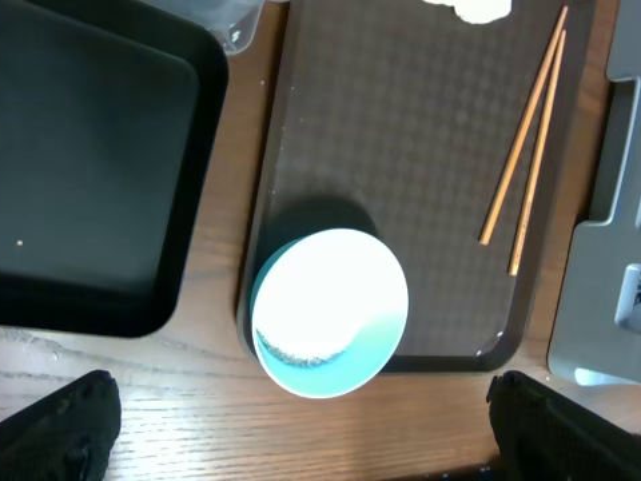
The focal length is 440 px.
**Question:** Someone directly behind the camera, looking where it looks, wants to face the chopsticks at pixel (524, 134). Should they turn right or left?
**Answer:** right

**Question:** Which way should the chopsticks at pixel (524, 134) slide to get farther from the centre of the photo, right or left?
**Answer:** right

